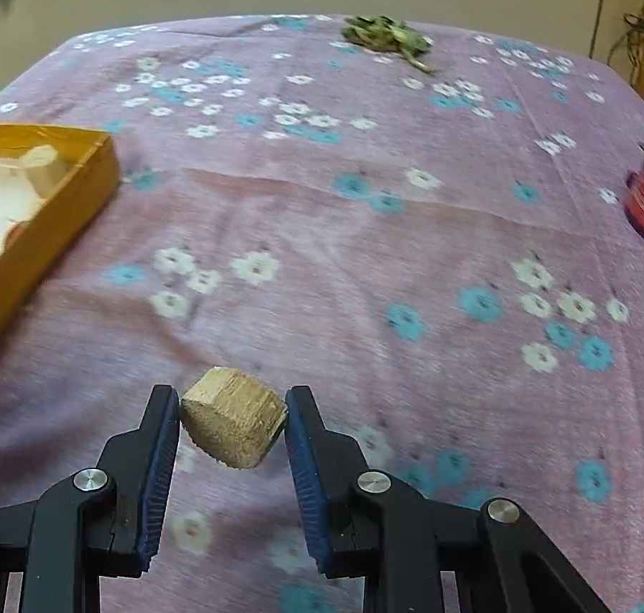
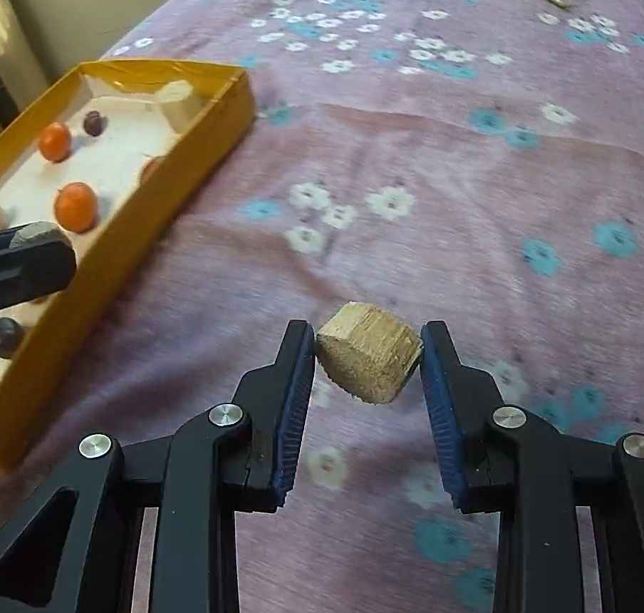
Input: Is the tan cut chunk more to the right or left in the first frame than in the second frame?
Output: left
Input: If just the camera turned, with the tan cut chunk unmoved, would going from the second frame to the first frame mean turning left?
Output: no
